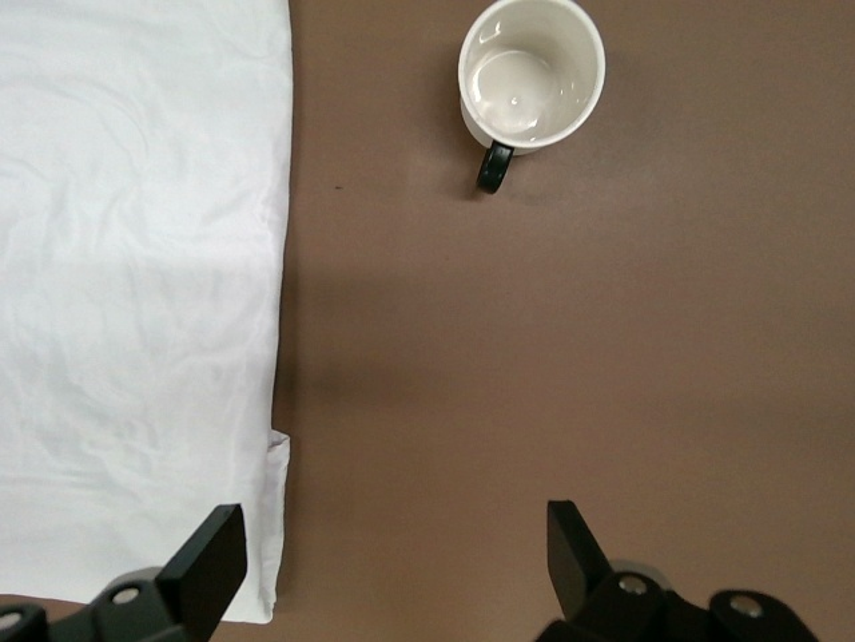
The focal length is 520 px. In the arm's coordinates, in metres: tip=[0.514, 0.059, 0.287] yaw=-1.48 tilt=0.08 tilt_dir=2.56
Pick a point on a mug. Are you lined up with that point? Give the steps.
Mug: pixel (532, 54)
Going straight down, the gripper lands at: (431, 333)
Gap right in the picture ~ 0.082 m
Gap up in the picture ~ 0.223 m
Picture right, in the arm's axes = (cos(yaw), sin(yaw)) = (cos(-1.48), sin(-1.48)) = (0.091, -0.996)
Picture up, in the arm's axes = (-sin(yaw), cos(yaw)) = (0.996, 0.091)
Move = gap right * picture right + gap up * picture up = 0.082 * (0.091, -0.996) + 0.223 * (0.996, 0.091) = (0.230, -0.061) m
Target = tip + move = (0.514, 0.059) + (0.230, -0.061) = (0.744, -0.002) m
Length of the move = sqrt(0.230**2 + (-0.061)**2) = 0.238 m
Lined up (within 0.02 m)? 0.238 >= 0.02, so no
